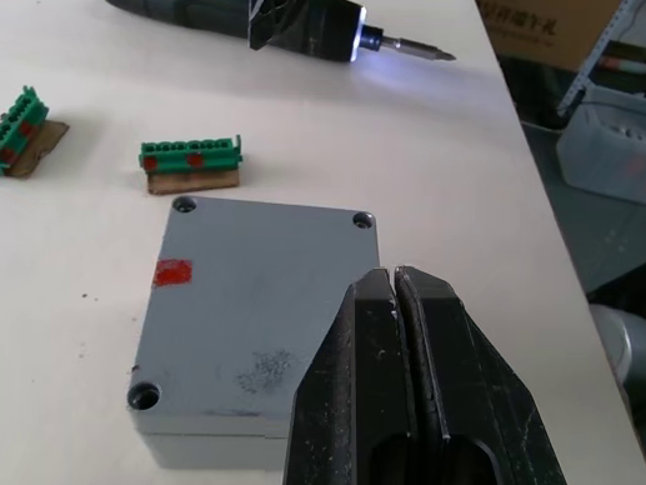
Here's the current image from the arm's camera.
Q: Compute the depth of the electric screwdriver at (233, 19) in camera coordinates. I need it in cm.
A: ~31.0 cm.
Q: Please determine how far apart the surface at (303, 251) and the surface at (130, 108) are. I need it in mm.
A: ~174 mm.
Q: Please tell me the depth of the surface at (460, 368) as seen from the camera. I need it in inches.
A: ~2.5 in.
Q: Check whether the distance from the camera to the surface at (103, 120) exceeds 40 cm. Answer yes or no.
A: No.
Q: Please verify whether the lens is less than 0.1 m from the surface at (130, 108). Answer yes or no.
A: No.
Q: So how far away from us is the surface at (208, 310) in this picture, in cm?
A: ~14.6 cm.
